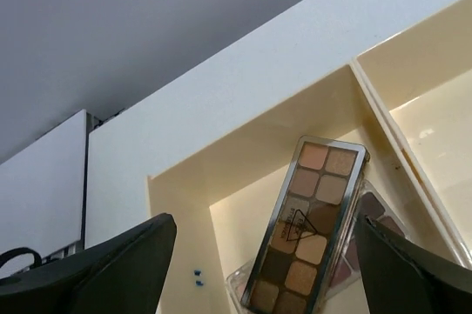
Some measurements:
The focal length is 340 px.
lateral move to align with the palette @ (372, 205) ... Right: 7 centimetres.
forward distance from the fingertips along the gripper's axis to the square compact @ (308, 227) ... 4 centimetres.
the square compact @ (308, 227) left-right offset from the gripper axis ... Right: 3 centimetres.
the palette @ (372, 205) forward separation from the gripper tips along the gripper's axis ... 6 centimetres.
